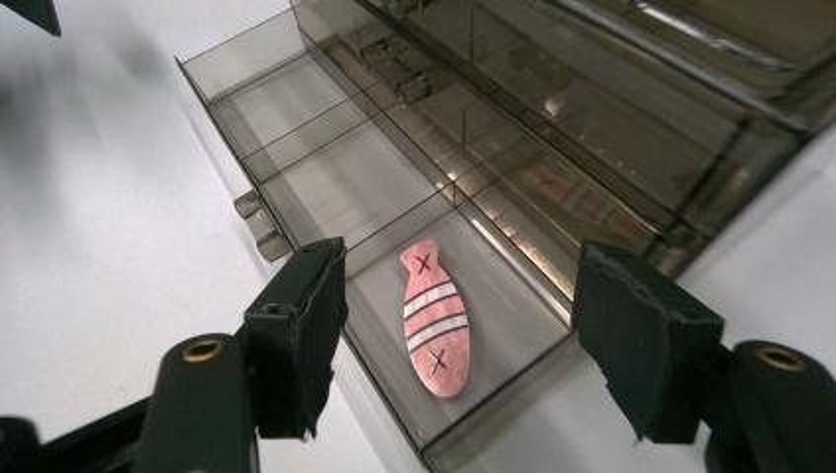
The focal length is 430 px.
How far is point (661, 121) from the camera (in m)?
0.08
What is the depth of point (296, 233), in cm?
18.9
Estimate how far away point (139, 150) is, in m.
0.23
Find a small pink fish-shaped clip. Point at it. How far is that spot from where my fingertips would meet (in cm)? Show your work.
Where the fingertips would meet: pixel (451, 261), depth: about 11.2 cm
Small pink fish-shaped clip: pixel (436, 330), depth: about 15.5 cm
Ahead = object depth - fingertip depth = 15.5 - 11.2 = 4.3 cm
Right of the fingertips: about -0.2 cm
Down from the fingertips: about 2.7 cm
Total distance = sqrt(ahead^2 + right^2 + down^2) = sqrt(4.3^2 + (-0.2)^2 + 2.7^2) = 5.1 cm
